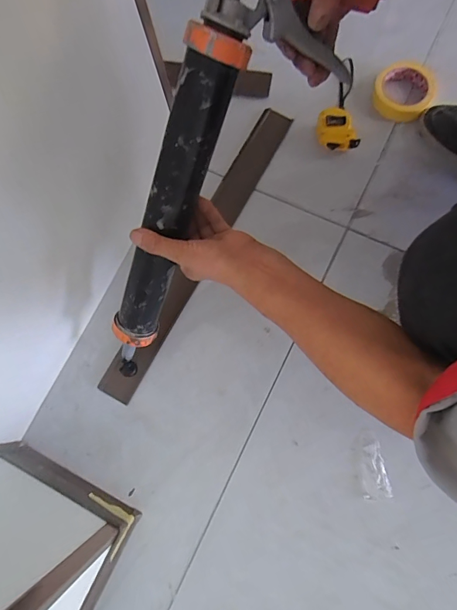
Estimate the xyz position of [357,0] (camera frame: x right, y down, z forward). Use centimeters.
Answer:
(12.7, -30.0, 38.3)

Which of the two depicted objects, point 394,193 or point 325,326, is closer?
point 325,326

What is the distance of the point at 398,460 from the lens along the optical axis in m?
0.568

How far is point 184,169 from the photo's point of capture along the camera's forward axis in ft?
1.307

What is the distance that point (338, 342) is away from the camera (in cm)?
35.4

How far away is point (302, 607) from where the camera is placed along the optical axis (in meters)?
0.543

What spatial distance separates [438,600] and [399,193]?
61.8cm

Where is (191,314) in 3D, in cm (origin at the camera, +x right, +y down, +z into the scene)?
(-6.0, 1.6, 63.1)

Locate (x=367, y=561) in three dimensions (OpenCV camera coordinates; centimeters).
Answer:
(19.8, 36.6, 55.4)

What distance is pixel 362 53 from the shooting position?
802 millimetres

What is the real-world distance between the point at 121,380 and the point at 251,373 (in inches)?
8.16

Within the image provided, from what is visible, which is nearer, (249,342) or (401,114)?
(249,342)

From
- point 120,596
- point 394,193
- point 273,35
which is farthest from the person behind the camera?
point 394,193

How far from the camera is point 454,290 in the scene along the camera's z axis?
0.267m

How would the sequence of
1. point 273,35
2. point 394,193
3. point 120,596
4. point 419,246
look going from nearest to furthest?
point 419,246 → point 273,35 → point 120,596 → point 394,193

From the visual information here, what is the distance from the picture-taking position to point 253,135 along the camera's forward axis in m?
0.710

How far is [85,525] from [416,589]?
0.463 m

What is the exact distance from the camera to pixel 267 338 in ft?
2.065

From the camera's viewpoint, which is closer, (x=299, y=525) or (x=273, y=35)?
(x=273, y=35)

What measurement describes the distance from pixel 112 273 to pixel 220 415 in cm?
29.4

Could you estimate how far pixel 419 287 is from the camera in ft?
0.961

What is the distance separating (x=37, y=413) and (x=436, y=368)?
0.569 m

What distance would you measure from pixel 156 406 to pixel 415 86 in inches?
28.89
